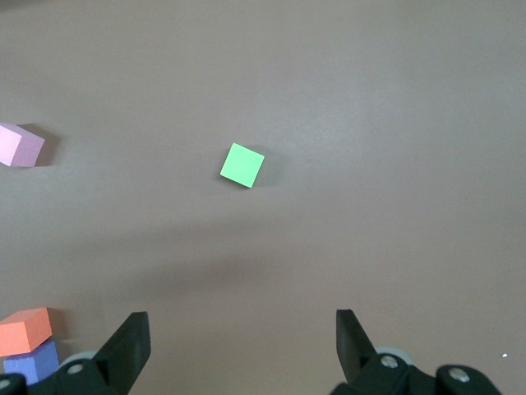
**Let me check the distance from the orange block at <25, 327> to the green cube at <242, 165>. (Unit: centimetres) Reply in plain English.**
Straight line: 49.2 cm.

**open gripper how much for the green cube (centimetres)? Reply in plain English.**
Close to 6.2 cm.

